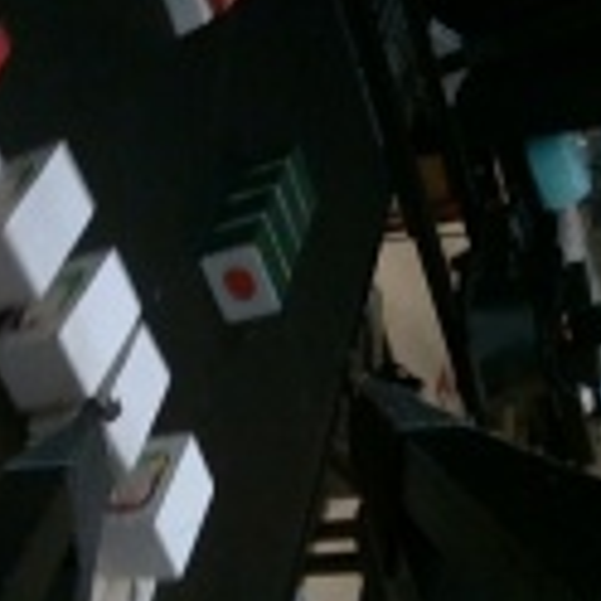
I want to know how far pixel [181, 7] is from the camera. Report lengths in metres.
0.460 metres, roughly.
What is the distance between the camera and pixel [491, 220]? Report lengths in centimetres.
Close to 107.7 centimetres.
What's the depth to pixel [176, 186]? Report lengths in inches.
Maybe 17.4 inches.
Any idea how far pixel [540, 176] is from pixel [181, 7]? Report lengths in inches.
approx 30.4 inches
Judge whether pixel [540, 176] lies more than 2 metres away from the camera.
No
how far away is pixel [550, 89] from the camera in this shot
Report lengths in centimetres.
Roughly 93.2 centimetres.
